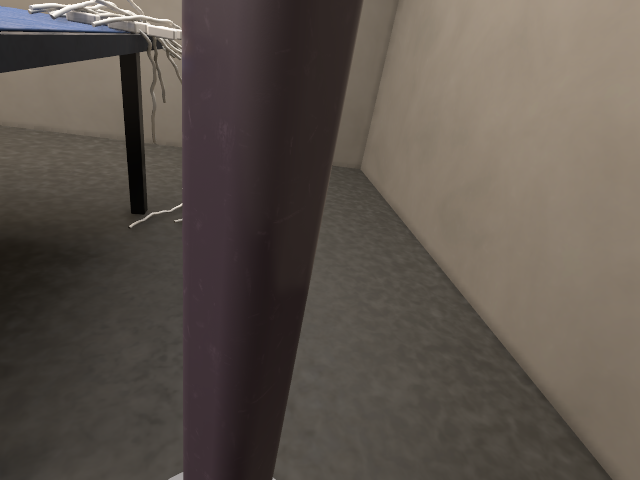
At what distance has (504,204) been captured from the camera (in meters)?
1.344

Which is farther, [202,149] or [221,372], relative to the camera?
[221,372]

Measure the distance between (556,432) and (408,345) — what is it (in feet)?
1.474

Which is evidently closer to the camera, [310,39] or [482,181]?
[310,39]

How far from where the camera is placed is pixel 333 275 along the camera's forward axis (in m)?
1.512

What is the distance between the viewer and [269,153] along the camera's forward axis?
0.678 feet

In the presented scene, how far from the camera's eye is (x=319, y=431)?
885 mm

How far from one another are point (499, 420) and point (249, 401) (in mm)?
963

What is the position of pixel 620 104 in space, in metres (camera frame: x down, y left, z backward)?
(-0.353, -0.784, -0.954)

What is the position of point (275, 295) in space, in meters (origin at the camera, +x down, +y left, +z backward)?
(0.040, 0.032, -0.263)

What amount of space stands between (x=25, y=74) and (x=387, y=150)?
238.5 cm

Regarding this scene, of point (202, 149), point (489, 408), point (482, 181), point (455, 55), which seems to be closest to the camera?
point (202, 149)

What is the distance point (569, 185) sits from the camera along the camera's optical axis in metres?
1.084

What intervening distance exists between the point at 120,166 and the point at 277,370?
2244mm

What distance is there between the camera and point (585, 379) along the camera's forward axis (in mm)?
992

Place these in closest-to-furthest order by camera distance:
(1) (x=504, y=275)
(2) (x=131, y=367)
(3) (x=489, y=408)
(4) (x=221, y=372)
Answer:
(4) (x=221, y=372), (2) (x=131, y=367), (3) (x=489, y=408), (1) (x=504, y=275)

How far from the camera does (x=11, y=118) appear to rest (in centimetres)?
244.0

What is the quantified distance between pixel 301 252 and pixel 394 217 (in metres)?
1.986

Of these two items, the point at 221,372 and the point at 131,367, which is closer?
the point at 221,372

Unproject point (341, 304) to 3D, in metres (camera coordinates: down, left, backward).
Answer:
(0.238, -0.079, -1.347)

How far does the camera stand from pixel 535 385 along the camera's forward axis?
3.768ft

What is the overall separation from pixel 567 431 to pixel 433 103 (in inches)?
60.49

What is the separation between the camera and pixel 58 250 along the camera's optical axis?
1343 mm
